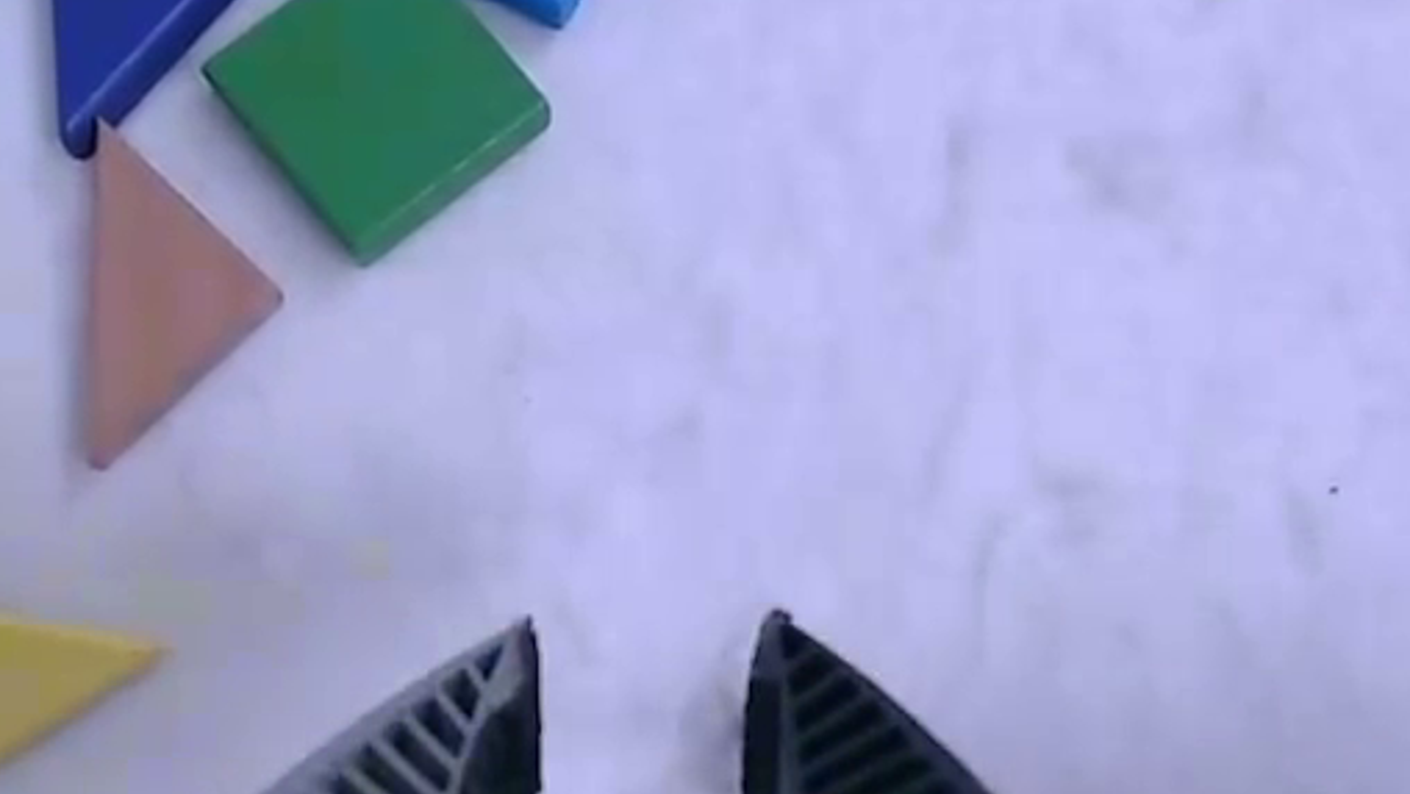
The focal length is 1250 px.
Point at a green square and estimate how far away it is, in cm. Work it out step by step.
Pixel: (378, 93)
Opposite edges: (284, 167), (476, 16)
Apparent span = sqrt((476 - 284)**2 + (167 - 16)**2) = 244 px
True span ~ 3.6 cm
Distance = focal length * true span / apparent span = 1250 * 3.6 / 244 = 18.4 cm
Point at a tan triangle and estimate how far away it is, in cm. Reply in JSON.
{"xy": [181, 295], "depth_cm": 17.7}
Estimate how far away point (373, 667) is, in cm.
17.6
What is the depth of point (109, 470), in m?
0.179
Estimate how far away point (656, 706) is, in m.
0.176
